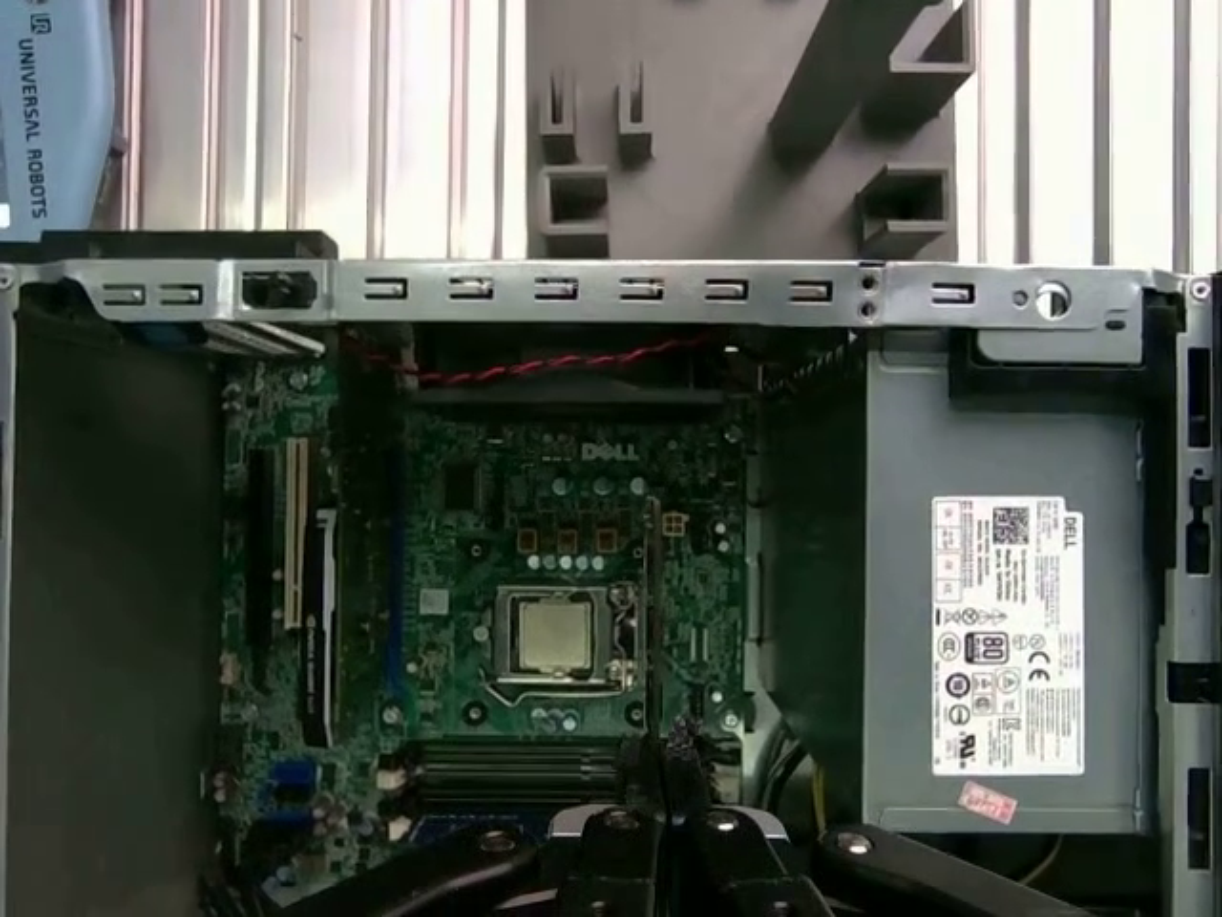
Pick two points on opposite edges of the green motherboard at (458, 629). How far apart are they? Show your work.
Physical size ≈ 24.1 cm
Opposite edges: (223, 623), (742, 638)
Size in the image = √((742 - 223)² + (638 - 623)²) = 519 px
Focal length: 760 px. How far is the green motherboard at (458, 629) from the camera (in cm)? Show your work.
Depth = focal length × physical size / size in the image = 760 × 24.1 / 519 = 35.3 cm
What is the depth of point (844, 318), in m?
0.197
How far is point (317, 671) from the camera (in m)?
0.279
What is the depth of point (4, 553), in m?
0.199
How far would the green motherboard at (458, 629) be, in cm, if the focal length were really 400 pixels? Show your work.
Depth = focal length × physical size / size in the image = 400 × 24.1 / 519 = 18.6 cm
